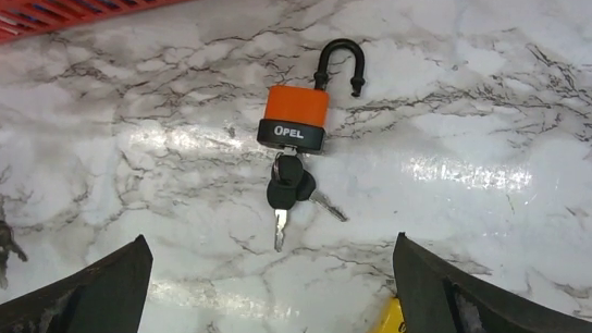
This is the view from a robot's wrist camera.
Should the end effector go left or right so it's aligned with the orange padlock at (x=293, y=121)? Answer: right
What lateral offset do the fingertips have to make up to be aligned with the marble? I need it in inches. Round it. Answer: I'd say 6 inches to the right.
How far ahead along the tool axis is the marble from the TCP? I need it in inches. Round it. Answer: About 5 inches, forward only.
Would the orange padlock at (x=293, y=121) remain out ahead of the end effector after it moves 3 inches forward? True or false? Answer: True
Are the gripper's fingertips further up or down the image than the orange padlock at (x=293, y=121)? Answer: In the image, the gripper's fingertips appear further down.
